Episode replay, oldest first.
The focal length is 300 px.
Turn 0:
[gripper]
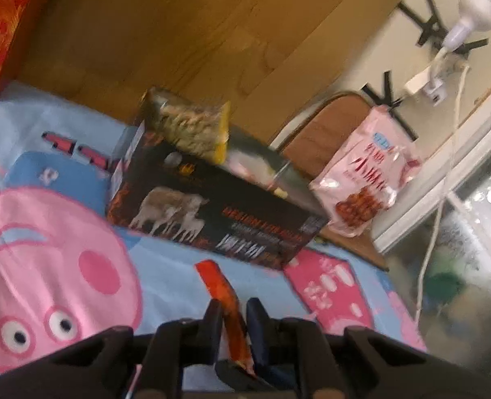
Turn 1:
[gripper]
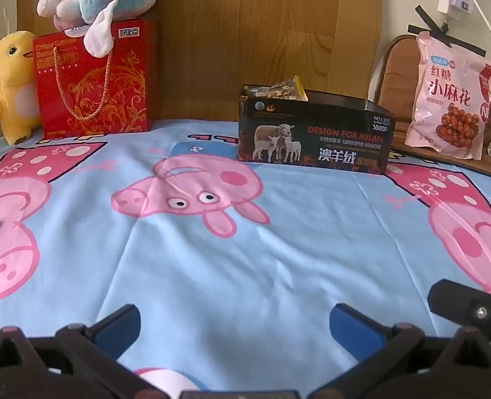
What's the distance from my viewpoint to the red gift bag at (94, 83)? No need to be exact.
420 mm
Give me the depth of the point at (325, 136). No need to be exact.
355 mm
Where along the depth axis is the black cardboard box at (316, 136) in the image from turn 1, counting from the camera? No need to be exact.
355 mm
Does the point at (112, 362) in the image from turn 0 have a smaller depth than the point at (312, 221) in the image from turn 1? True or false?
true
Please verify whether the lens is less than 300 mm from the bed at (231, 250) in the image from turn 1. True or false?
true
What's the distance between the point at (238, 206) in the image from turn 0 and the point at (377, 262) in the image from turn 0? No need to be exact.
460 mm
